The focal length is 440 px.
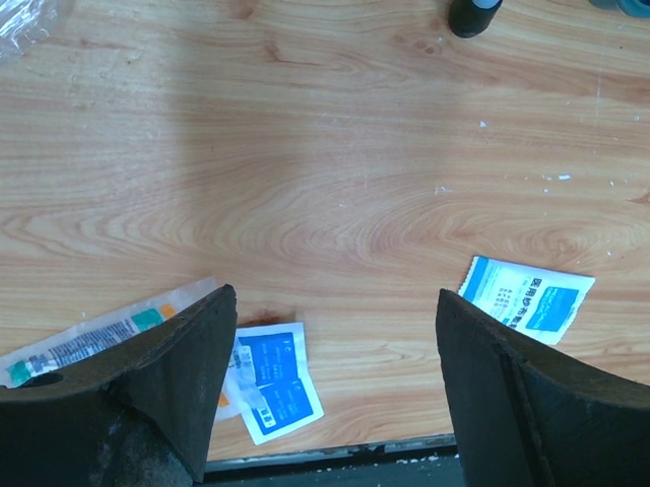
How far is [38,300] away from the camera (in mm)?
221

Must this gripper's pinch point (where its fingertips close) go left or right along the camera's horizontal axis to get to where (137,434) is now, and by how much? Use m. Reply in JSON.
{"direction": "left", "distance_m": 0.036}

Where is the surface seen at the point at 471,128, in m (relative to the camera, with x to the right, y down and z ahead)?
(0.079, -0.062, 0.234)

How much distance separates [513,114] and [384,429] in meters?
0.233

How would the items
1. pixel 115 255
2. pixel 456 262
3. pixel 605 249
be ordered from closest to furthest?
pixel 115 255
pixel 456 262
pixel 605 249

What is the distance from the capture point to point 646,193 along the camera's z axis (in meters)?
0.282

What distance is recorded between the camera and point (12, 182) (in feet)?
0.643

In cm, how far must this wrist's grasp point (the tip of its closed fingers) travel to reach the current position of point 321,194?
9.4

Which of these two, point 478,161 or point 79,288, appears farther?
point 478,161

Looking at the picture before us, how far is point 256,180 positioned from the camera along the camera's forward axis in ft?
0.723

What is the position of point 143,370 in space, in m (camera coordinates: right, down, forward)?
(-0.033, 0.023, 0.080)

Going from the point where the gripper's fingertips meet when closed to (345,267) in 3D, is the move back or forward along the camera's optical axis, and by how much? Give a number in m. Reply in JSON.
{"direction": "forward", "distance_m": 0.104}

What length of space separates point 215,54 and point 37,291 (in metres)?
0.145

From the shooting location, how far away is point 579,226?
0.921 feet

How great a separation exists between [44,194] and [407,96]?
0.177m

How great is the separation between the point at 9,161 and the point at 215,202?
0.289ft

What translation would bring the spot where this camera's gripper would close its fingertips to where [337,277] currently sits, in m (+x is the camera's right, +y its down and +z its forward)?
(0.004, 0.001, 0.106)

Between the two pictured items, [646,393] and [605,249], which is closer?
[646,393]

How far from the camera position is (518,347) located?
0.093 m

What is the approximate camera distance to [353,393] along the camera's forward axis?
0.298m

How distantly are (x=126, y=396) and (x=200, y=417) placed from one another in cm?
4.3

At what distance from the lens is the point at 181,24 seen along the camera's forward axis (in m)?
0.185

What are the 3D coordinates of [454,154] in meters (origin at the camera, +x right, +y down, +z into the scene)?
(0.071, -0.049, 0.239)

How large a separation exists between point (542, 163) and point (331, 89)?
135mm

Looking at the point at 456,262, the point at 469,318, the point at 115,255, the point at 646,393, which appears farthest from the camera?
the point at 456,262

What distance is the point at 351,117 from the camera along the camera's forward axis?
8.56 inches

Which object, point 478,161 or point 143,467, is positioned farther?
point 478,161
